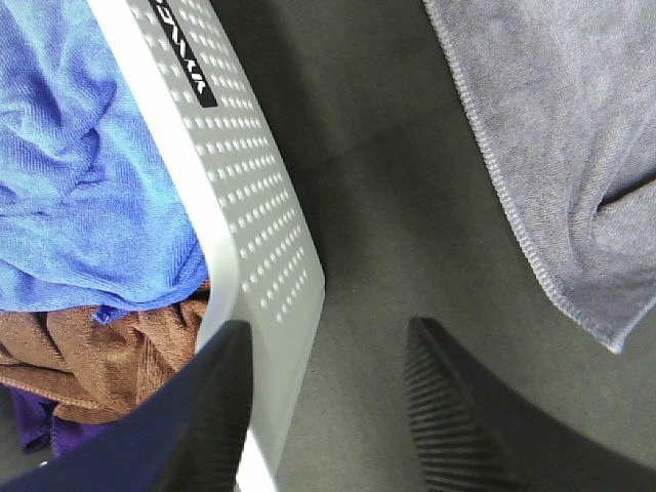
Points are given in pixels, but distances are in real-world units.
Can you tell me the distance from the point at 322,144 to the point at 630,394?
241 mm

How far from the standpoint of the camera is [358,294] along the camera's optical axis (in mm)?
321

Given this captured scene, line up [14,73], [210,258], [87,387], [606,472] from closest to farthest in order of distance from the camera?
[606,472] < [210,258] < [14,73] < [87,387]

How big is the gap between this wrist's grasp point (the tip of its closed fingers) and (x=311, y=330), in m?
0.134

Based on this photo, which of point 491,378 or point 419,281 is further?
point 419,281

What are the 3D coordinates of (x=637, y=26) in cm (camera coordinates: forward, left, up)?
(26.9, -16.4, 10.4)

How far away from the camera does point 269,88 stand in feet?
0.995

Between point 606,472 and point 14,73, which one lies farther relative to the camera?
point 14,73

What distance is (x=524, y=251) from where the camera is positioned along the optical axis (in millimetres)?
299

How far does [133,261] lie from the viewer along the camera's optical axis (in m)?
0.267

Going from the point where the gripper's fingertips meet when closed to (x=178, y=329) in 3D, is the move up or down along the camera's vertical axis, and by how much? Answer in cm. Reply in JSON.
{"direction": "down", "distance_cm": 2.4}

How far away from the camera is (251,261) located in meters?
0.176

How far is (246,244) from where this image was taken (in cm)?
17.4

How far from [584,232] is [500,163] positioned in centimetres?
6.2

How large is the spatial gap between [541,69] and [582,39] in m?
0.025

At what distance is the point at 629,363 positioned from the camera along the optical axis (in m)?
0.305

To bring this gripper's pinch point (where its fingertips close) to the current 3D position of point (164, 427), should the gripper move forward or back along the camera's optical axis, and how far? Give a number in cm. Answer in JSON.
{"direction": "back", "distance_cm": 4.7}

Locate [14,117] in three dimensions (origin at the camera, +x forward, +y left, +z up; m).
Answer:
(0.243, 0.148, 0.051)

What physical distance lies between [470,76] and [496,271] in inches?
4.53

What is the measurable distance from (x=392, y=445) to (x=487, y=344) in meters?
0.094

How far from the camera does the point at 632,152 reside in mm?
281

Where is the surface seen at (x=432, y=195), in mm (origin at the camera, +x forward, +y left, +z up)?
(302, -63, 17)

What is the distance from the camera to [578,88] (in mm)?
279

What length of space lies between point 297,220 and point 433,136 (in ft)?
0.308

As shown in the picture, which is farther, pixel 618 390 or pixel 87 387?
pixel 618 390

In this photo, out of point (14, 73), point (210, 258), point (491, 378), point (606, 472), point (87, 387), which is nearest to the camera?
point (606, 472)

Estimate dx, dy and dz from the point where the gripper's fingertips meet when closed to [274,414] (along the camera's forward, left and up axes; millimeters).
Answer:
(33, 16, -26)
